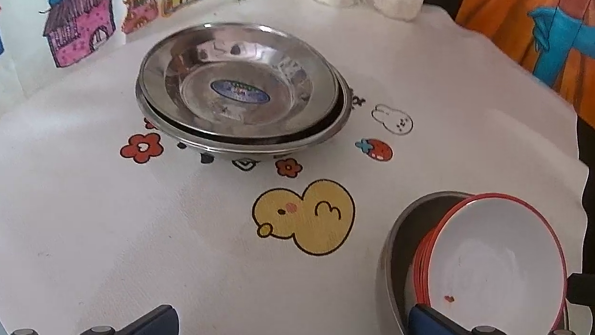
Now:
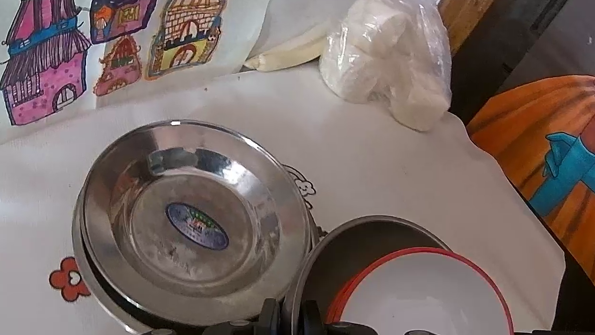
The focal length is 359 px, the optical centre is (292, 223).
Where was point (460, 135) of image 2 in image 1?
[446, 21]
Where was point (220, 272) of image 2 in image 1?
[268, 116]
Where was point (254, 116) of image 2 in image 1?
hidden
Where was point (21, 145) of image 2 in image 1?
[68, 79]
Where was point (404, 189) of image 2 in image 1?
[406, 58]
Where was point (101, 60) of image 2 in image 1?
[124, 1]
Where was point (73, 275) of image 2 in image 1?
[142, 145]
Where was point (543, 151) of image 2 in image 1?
[529, 28]
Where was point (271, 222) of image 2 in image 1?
[301, 77]
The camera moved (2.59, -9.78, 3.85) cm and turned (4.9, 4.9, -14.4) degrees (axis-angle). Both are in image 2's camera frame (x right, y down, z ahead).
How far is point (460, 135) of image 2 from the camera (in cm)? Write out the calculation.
Same point in image 1: (446, 21)
Lens distortion: too large to triangulate
Estimated depth ≈ 55.3 cm
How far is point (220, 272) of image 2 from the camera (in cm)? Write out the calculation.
Same point in image 1: (268, 116)
Lens distortion: small
With the camera's turn undone = (268, 116) rotated by (-4.9, -4.9, 14.4) degrees = (261, 141)
Parallax in y = 141 - 272 = -131 px
Pixels from centre = 141 - 223 = -82 px
Depth = (focal length · move down - pixels from centre · move ahead) / parallax = (359 · (-9.78) - (-82) · 3.85) / (-131) = (-3511.02 - (-315.7)) / (-131) = -3195.32 / (-131) = 24.4 cm
